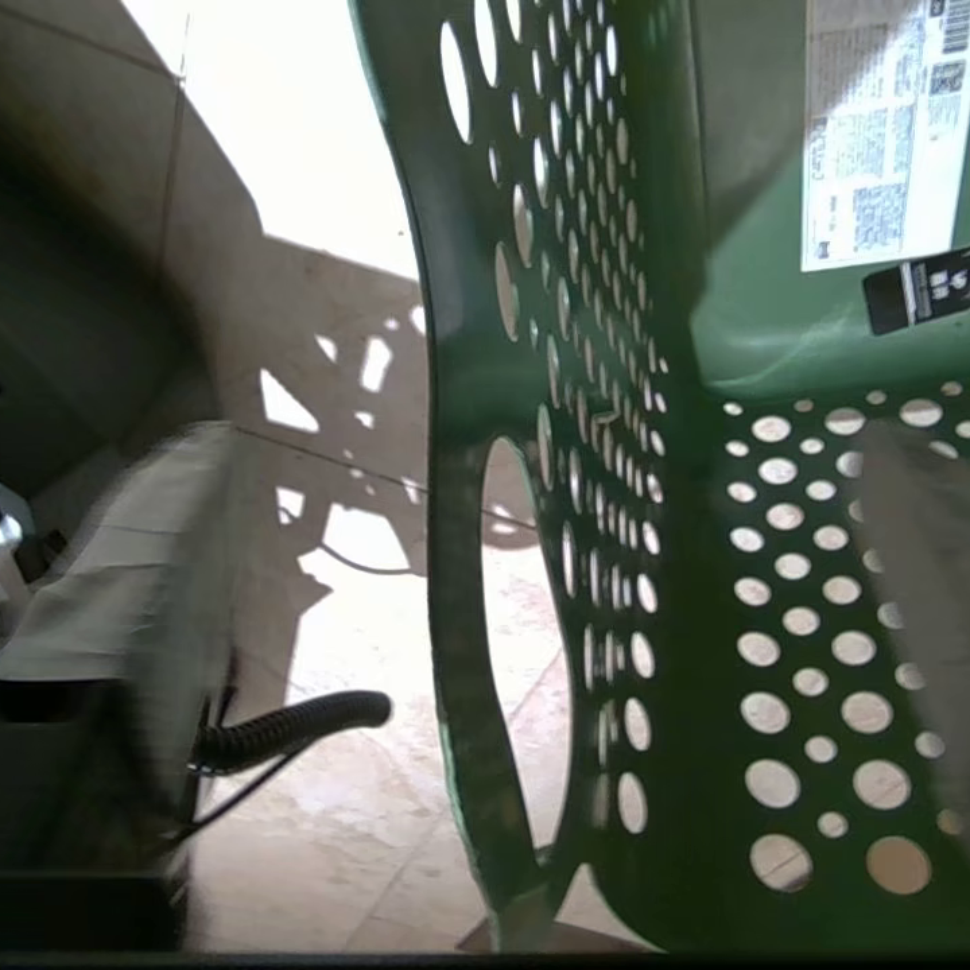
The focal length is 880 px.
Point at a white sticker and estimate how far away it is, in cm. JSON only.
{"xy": [891, 49], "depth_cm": 33.1}
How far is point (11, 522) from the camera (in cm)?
31.3
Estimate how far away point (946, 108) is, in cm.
34.0
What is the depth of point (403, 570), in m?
0.635
